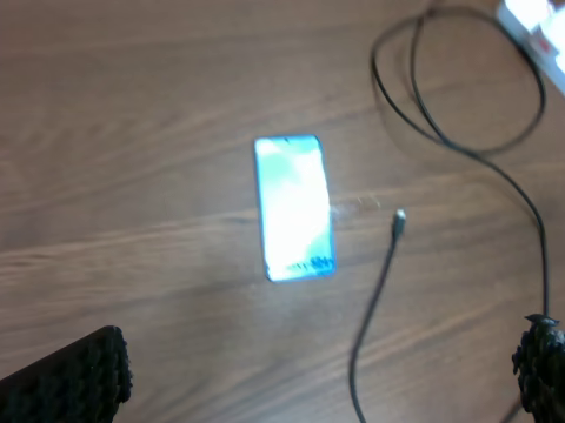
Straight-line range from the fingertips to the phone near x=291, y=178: 34.4 centimetres.
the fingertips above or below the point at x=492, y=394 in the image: Above.
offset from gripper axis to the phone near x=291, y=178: 2.3 centimetres to the left, 8.3 centimetres down.
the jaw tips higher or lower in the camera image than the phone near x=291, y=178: Lower.
